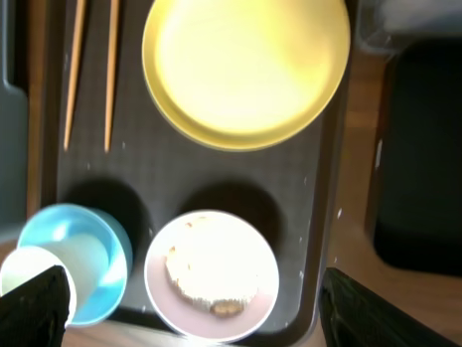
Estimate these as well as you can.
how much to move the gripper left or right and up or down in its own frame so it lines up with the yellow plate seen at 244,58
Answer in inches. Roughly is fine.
Right: 2 in / up: 2 in
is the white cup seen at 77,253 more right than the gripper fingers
Nope
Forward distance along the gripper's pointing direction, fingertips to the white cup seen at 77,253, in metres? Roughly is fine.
About 0.17 m
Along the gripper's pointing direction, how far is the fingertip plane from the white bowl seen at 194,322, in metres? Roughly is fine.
About 0.15 m
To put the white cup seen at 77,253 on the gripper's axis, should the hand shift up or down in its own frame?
Down
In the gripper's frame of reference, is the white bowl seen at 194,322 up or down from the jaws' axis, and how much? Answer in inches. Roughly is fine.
Down: 7 in
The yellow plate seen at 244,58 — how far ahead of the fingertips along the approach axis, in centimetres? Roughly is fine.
About 25 cm
